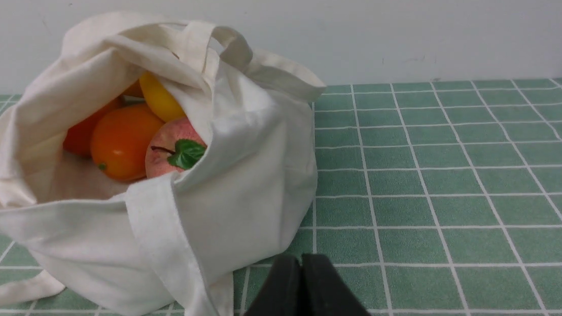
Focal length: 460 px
In camera coordinates, the surface at column 318, row 47 has a depth of 55.6 cm.
With the surface at column 425, row 308 set to zero depth, the surface at column 443, row 16 sits at 21.9 cm.
Measured from the camera, the surface at column 286, row 22 is 53.9 cm away.
The range from the camera to the surface at column 524, row 20 is 52.2 cm.
Checking the surface at column 302, row 288 against the surface at column 303, row 208, the farther from the camera turns out to be the surface at column 303, row 208.
The vector from the surface at column 524, row 20 to the surface at column 302, row 288 has a length of 53.4 cm.
